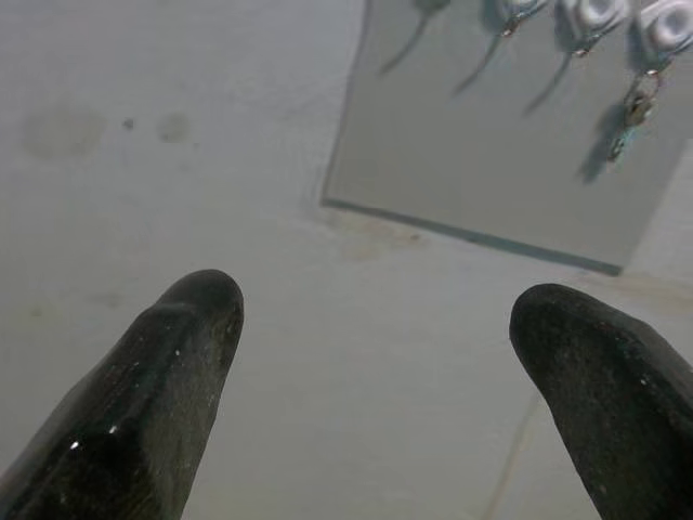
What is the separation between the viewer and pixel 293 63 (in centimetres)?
37.2

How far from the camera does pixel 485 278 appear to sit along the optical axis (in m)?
0.435

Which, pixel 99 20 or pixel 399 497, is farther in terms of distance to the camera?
pixel 399 497

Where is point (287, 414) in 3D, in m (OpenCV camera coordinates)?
(-0.073, 0.174, 0.490)

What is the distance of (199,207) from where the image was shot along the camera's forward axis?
0.413 meters

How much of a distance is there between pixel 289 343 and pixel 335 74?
26.5 cm

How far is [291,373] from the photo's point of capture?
472 millimetres

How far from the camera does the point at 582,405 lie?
0.258ft

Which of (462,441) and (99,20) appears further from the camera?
(462,441)

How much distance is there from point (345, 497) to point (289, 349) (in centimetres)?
21.4

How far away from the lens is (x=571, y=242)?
0.419 metres

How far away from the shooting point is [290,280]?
0.436 m

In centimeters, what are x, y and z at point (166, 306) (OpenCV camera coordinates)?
(-3.3, 0.8, 7.8)

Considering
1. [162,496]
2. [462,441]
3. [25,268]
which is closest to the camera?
[162,496]

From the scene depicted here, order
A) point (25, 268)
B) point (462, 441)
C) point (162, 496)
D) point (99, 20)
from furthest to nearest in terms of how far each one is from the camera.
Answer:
point (462, 441), point (25, 268), point (99, 20), point (162, 496)

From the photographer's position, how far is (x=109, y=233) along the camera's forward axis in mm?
421

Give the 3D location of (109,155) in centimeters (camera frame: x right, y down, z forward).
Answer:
(-22.0, -9.4, 39.7)

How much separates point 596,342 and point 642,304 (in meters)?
0.447

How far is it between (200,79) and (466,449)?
0.474 metres

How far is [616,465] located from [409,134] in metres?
0.349

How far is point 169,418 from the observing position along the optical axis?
0.065 m

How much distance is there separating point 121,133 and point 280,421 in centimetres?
33.6

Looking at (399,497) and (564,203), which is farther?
(399,497)
